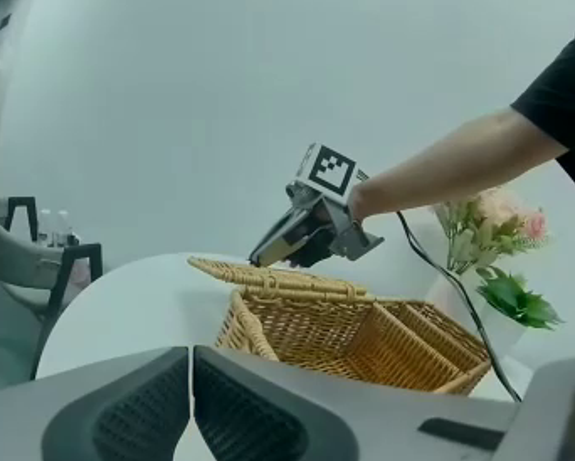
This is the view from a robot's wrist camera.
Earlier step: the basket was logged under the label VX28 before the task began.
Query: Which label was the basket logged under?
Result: The basket was logged under the label VX28.
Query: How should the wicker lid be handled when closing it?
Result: Grip its edge and lower it gently
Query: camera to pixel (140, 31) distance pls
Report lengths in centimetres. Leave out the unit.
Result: 69.5
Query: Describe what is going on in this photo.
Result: A person's arm holds a gripper device with a black-and-white square marker at the lid of an open wicker basket on a white table, with flowers to the right and another gripper's dark fingers in the foreground.
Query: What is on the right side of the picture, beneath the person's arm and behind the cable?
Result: Flowers in a white vase
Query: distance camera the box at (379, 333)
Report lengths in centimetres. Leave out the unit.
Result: 28.9
